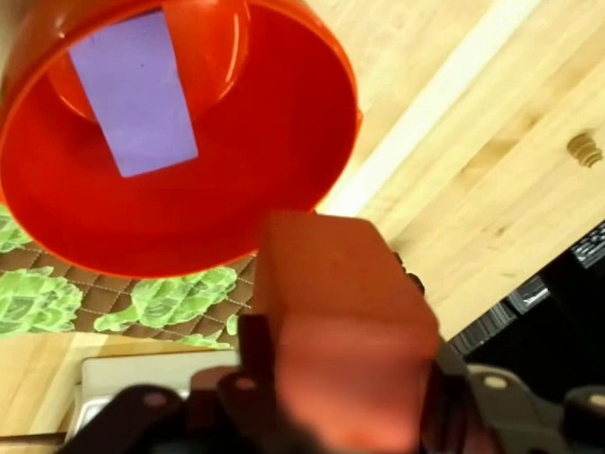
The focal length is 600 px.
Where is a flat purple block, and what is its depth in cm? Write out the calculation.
Pixel: (136, 94)
Endpoints: (92, 110), (180, 82)
Size in pixels = √((180 - 92)² + (110 - 82)²) = 92 px
Actual size ≈ 3.7 cm
Depth = focal length × actual size / size in pixels = 600 × 3.7 / 92 = 24.1 cm
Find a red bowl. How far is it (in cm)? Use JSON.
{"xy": [267, 163], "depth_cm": 26.6}
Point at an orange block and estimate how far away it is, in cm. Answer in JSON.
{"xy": [349, 311], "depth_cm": 14.4}
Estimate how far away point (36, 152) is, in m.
0.24
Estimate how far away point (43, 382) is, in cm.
48.2
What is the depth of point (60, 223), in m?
0.24
